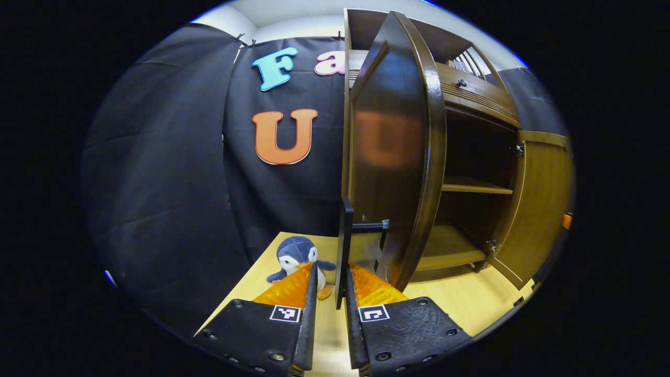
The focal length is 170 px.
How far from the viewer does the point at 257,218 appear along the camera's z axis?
0.802 meters

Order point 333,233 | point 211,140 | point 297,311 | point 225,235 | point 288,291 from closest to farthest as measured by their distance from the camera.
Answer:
1. point 297,311
2. point 288,291
3. point 211,140
4. point 225,235
5. point 333,233

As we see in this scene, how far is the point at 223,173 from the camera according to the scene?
606 mm

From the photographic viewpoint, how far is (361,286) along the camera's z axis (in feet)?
0.302

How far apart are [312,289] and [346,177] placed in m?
0.266

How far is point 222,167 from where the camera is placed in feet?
1.958

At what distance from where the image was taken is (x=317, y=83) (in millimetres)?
639

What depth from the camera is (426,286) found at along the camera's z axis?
38.1cm

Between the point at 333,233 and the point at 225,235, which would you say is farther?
the point at 333,233

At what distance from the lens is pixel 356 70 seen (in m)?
0.257

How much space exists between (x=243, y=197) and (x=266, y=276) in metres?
0.490

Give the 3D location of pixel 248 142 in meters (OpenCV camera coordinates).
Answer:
(-0.384, -0.250, 0.666)

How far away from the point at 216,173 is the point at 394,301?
0.736m

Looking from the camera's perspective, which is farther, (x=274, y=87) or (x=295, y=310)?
(x=274, y=87)

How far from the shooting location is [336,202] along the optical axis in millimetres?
784

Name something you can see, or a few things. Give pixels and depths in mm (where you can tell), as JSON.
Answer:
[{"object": "pale bench", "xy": [461, 299]}, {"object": "small toy penguin", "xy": [296, 259], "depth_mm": 330}, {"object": "cabinet", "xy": [471, 99]}, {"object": "shelf", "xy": [473, 186], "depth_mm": 320}, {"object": "black cloth wall", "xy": [167, 183]}]

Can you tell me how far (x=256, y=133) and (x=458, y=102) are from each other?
0.763 metres

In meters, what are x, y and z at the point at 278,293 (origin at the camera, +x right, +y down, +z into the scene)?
(-0.034, 0.072, 0.082)
